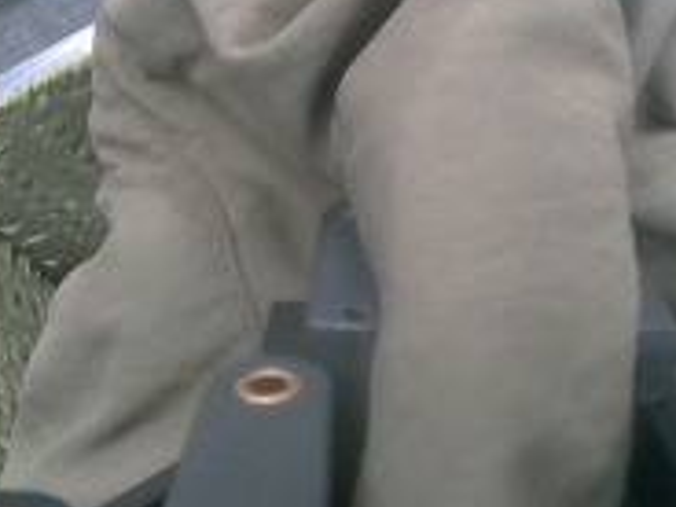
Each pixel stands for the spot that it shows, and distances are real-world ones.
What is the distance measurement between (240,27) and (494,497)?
0.074 m

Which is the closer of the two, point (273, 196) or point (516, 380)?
point (516, 380)

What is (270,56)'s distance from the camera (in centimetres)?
10.4

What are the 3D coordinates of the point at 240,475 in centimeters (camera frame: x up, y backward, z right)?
(-1.7, -6.2, -0.7)

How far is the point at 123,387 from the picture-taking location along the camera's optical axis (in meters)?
0.120

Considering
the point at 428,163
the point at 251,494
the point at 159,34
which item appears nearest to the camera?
the point at 251,494

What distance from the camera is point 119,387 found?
0.120 metres

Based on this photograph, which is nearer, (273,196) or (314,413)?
(314,413)

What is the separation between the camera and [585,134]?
80 mm

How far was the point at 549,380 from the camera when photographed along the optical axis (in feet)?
0.233

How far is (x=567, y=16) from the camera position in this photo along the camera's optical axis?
3.34 inches

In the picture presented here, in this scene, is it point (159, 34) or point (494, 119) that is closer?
point (494, 119)

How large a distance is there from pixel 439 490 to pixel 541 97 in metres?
0.040

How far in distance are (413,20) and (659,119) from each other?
0.145 ft

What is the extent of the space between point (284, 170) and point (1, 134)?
208 millimetres

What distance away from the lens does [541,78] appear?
82 mm

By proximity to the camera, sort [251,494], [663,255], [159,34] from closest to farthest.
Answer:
1. [251,494]
2. [663,255]
3. [159,34]

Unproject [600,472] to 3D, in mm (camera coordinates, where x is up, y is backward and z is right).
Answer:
(-20, -72, 24)

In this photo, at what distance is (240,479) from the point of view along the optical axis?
6.2 centimetres

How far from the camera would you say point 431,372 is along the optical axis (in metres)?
0.072

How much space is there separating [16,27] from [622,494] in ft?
4.640

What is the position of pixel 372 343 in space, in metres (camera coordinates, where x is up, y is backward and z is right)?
(-0.009, -0.081, 0.004)

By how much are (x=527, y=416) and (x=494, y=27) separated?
41 millimetres
